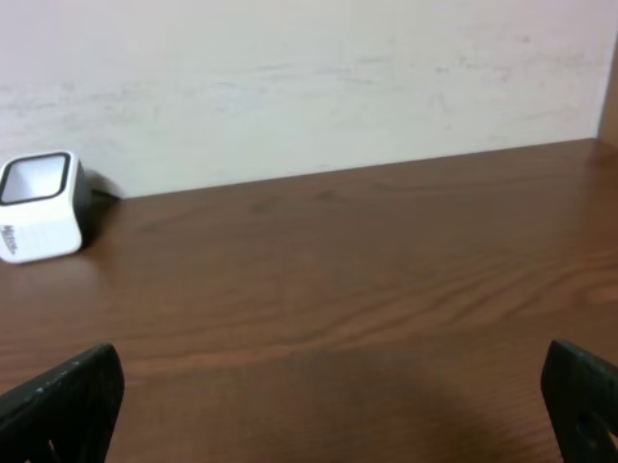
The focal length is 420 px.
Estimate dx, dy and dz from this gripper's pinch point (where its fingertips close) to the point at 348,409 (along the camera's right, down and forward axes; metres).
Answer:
(0.023, 0.086, 0.185)

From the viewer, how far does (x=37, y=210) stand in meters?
0.449

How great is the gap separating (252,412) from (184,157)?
39.8 centimetres

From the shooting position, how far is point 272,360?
32.5 cm

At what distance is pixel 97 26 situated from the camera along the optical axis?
496 millimetres

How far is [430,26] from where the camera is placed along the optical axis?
1.749 feet

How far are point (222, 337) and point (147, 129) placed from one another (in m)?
0.338

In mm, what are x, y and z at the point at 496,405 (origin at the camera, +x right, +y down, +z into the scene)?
(124, 115, 269)

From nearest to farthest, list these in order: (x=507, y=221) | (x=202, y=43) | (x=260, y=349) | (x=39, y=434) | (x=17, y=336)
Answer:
(x=39, y=434)
(x=260, y=349)
(x=17, y=336)
(x=507, y=221)
(x=202, y=43)

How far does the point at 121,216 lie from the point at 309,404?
1.316ft

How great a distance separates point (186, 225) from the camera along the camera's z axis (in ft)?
1.734

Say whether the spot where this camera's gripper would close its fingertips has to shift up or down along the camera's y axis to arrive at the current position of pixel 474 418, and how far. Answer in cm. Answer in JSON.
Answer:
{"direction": "down", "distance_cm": 8.6}

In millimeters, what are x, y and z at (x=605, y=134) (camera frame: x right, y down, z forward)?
(458, -150, 617)

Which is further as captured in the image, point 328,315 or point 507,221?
point 507,221

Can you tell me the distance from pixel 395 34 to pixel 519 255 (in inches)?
12.70

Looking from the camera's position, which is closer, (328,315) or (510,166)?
(328,315)

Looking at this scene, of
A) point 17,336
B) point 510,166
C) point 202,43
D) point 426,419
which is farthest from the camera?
point 510,166

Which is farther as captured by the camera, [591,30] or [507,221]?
[591,30]

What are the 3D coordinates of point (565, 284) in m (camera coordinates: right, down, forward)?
(0.231, 0.048, 0.363)

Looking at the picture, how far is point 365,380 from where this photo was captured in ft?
0.983

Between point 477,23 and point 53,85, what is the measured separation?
0.544 meters

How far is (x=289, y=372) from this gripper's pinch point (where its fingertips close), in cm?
23.0

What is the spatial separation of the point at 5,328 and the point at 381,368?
342 mm

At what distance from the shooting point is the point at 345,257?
1.428 feet

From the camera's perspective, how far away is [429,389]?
0.286 metres

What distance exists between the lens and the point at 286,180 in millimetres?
619

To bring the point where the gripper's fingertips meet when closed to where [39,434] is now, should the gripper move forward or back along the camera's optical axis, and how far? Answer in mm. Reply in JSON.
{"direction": "back", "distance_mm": 27}
